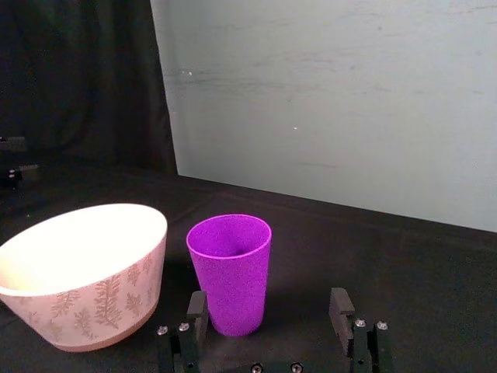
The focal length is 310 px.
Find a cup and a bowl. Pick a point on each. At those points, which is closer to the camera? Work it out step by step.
Cup: pixel (228, 245), depth: about 26.3 cm
Bowl: pixel (81, 272), depth: about 29.7 cm
Depths: 26.3 < 29.7
Closer: cup
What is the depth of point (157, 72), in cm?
81.9
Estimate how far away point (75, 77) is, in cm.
81.2
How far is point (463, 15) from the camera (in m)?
0.527
